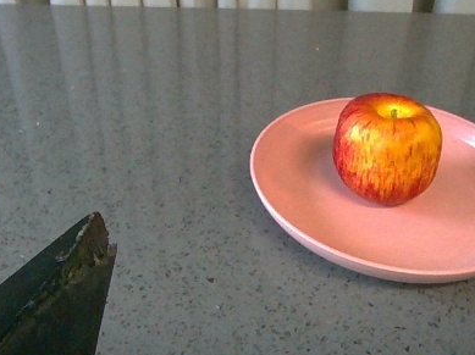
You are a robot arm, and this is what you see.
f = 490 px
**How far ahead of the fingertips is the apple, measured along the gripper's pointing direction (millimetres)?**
Roughly 178 mm.

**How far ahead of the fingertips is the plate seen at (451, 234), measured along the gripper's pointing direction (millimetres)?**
Roughly 154 mm.

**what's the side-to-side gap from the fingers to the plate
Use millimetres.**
Right by 114 mm.

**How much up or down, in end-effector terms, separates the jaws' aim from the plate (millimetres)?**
Down by 152 mm.

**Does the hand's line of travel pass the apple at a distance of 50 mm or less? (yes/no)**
No.

